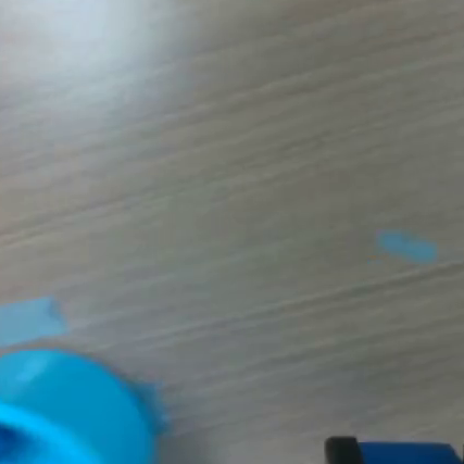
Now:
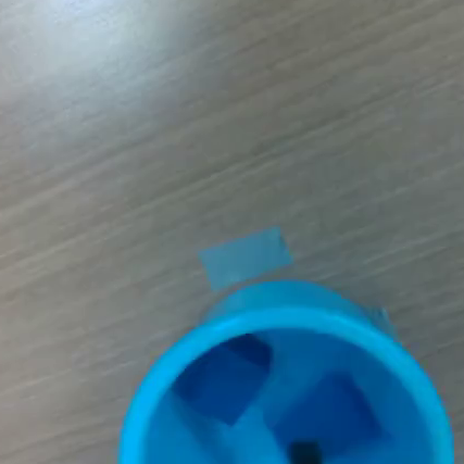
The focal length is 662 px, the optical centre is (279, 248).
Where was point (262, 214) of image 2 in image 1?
[38, 283]
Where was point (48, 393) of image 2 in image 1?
out of view
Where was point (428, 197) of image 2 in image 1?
[199, 284]
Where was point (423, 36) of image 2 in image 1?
[201, 136]
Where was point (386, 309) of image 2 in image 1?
[153, 384]
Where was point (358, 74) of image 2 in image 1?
[138, 163]
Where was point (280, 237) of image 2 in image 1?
[55, 306]
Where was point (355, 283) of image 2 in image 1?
[125, 357]
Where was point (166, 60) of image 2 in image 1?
out of view
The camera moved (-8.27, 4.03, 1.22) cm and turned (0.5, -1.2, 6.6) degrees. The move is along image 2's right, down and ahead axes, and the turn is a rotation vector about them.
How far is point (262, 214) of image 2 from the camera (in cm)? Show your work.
Match in image 1: (38, 283)
Lens distortion: small
Without the rotation = (38, 283) rotated by (-0.5, 1.2, -6.6) degrees = (59, 315)
Parallax in x = 59 - 262 = -203 px
Pixels from centre = 59 - 279 = -220 px
Depth = (focal length * move right - pixels from centre * move ahead) / parallax = (662 * (-8.27) - (-220) * 1.22) / (-203) = (-5474.74 - (-268.4)) / (-203) = -5206.34 / (-203) = 25.6 cm
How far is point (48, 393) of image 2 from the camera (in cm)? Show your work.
Match in image 1: out of view, so can't triangulate
Estimated depth ~ 27.3 cm
